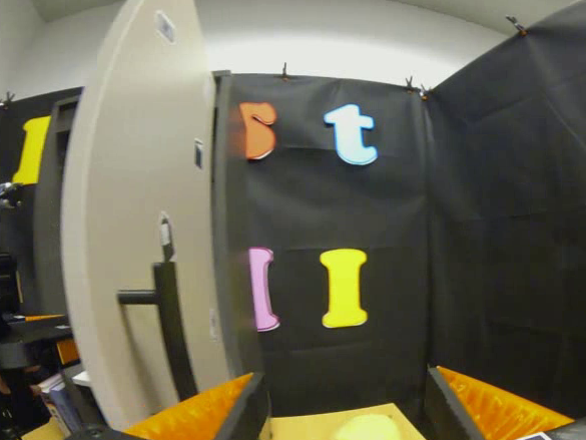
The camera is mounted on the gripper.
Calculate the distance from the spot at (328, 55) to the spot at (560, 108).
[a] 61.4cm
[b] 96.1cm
b
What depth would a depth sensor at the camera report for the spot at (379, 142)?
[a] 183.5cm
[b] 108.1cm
b
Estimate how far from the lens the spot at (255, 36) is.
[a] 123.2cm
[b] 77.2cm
a
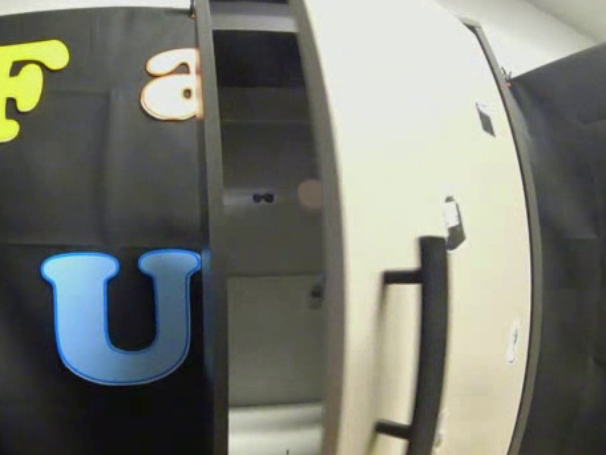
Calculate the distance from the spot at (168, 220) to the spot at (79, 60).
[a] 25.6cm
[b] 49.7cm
b
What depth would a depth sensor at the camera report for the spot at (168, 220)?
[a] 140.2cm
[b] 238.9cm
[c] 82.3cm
c
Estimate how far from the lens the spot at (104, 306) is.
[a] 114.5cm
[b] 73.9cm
b
